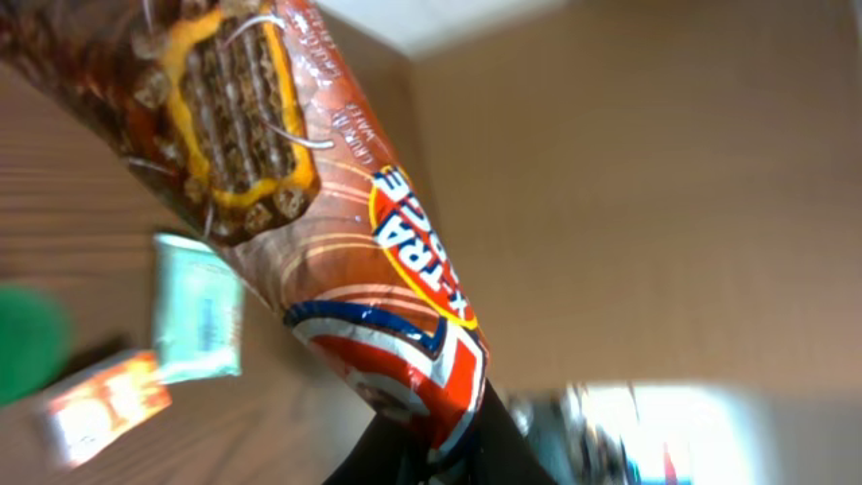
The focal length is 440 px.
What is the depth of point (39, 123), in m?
0.33
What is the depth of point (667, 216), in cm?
85.4
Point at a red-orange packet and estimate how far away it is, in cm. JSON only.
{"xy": [112, 396], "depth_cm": 33.1}
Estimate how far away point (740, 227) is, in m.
0.81
